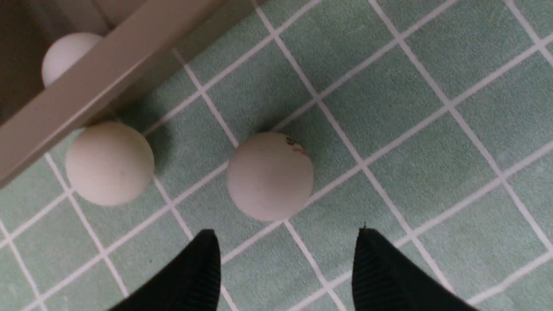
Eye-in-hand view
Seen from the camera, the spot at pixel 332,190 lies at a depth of 19.3 cm.
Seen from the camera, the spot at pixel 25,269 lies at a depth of 22.4 cm.
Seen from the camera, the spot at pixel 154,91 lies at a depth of 21.0 cm.
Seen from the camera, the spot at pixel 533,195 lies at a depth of 17.7 cm.
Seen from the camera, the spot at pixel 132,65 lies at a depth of 11.4 cm.
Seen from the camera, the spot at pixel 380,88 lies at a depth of 19.0 cm.
